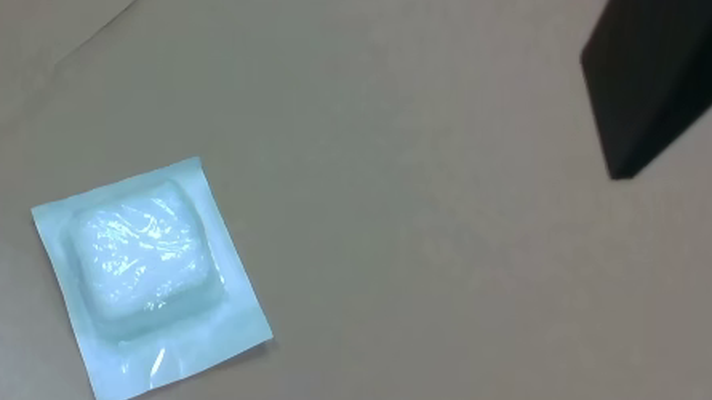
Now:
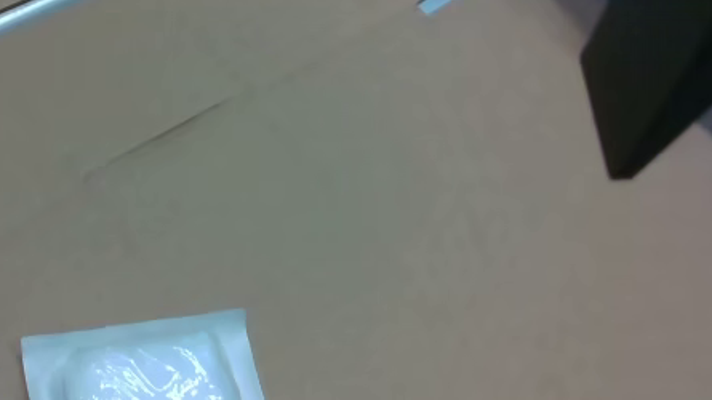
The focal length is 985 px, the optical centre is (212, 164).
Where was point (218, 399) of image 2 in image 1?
[186, 231]
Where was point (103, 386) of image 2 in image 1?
[99, 236]
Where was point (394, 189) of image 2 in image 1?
[307, 33]
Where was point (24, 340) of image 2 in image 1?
[34, 209]
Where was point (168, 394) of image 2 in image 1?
[149, 233]
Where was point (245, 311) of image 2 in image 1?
[200, 157]
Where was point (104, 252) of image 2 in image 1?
[81, 128]
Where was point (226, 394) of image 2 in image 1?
[192, 226]
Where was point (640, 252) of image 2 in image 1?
[510, 49]
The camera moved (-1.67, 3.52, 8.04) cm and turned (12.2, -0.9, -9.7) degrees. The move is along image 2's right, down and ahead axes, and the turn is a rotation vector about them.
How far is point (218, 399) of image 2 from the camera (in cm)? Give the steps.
Same point in image 1: (186, 231)
Lens distortion: small
Corrected for the turn = (186, 231) rotated by (-12.2, 0.9, 9.7) degrees = (171, 443)
Shift in x = 171 - 218 = -47 px
Pixels from centre = 171 - 212 = -41 px
Depth = (focal length × move right - pixels from centre × move ahead) / shift = (985 × (-1.67) - (-41) × 8.04) / (-47) = (-1644.95 - (-329.64)) / (-47) = -1315.31 / (-47) = 28.0 cm
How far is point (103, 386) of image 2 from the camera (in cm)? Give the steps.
Same point in image 1: (99, 236)
Lens distortion: small
Corrected for the turn = (99, 236) rotated by (-12.2, 0.9, 9.7) degrees = (82, 432)
Shift in y = 432 - 386 = 46 px
Pixels from centre = 432 - 164 = 268 px
Depth = (focal length × move down - pixels from centre × move ahead) / shift = (985 × 3.52 - 268 × 8.04) / 46 = (3467.2 - 2154.72) / 46 = 1312.48 / 46 = 28.5 cm
